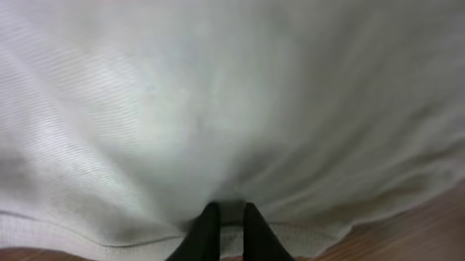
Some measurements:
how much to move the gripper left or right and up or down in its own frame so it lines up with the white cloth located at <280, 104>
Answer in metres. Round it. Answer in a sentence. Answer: It's 0.02 m right and 0.04 m up in the gripper's frame.
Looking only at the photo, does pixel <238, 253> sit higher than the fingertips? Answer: No.
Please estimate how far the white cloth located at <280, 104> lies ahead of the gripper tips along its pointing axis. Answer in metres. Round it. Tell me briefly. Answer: The white cloth located at <280, 104> is 0.01 m ahead.
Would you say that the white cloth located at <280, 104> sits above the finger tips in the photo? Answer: Yes.
